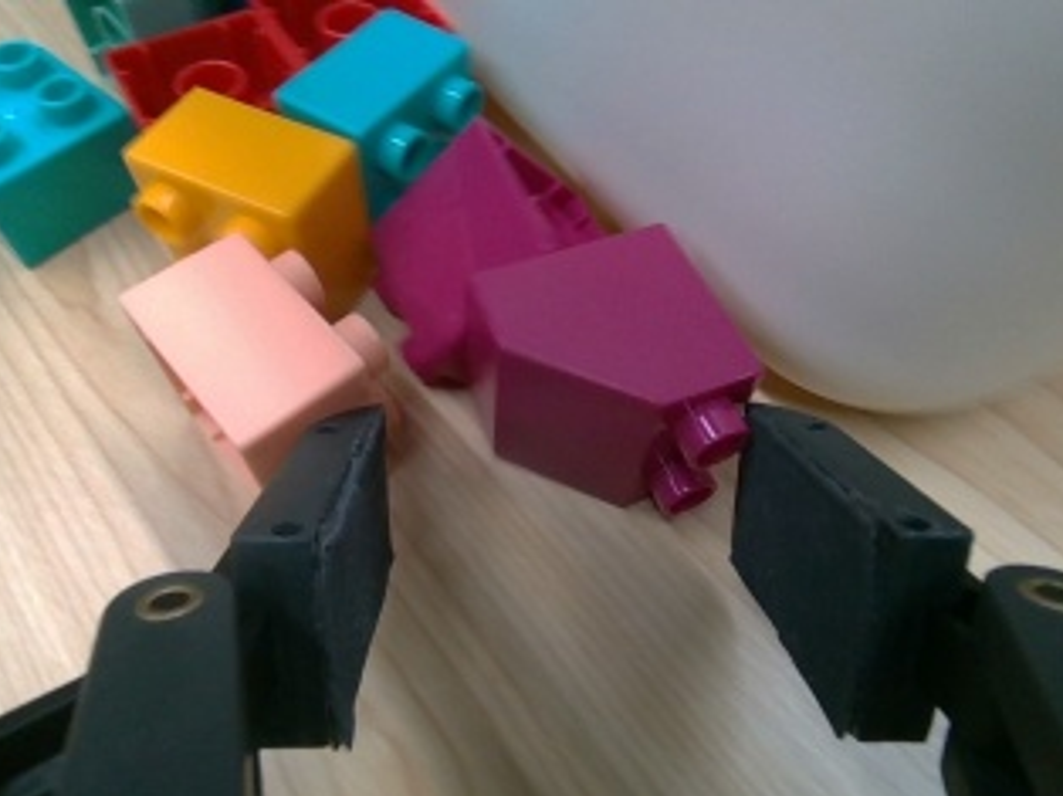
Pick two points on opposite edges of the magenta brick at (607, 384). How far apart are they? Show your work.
Real size ≈ 3.4 cm
Edges: (487, 419), (747, 344)
Apparent size = √((747 - 487)² + (419 - 344)²) = 271 px
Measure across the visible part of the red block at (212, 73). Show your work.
Real size ≈ 3.3 cm
Edges: (126, 100), (297, 47)
Apparent size = √((297 - 126)² + (100 - 47)²) = 179 px
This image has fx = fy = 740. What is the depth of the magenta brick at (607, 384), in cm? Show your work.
Depth = focal length × real size / apparent size = 740 × 3.4 / 271 = 9.3 cm
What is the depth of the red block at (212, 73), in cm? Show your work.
Depth = focal length × real size / apparent size = 740 × 3.3 / 179 = 13.6 cm
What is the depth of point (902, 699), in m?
0.07
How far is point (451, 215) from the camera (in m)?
0.11
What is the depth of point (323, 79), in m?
0.13
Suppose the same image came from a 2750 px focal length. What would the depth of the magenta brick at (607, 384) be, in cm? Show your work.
Depth = focal length × real size / apparent size = 2750 × 3.4 / 271 = 34.5 cm
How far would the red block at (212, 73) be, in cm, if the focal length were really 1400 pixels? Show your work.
Depth = focal length × real size / apparent size = 1400 × 3.3 / 179 = 25.8 cm
